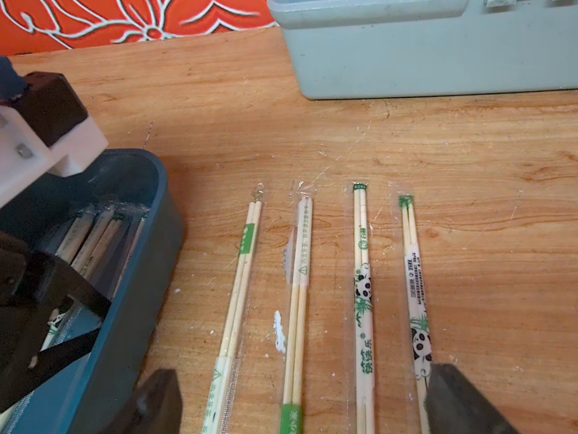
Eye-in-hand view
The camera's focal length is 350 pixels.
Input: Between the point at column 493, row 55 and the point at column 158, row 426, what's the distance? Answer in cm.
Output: roughly 34.7 centimeters
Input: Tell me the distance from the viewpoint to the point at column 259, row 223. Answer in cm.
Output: Its depth is about 30.7 centimeters.
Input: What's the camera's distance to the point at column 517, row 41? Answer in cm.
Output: 27.9 centimeters from the camera.
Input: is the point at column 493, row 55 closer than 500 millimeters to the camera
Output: yes
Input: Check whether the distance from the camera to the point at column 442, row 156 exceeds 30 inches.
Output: no
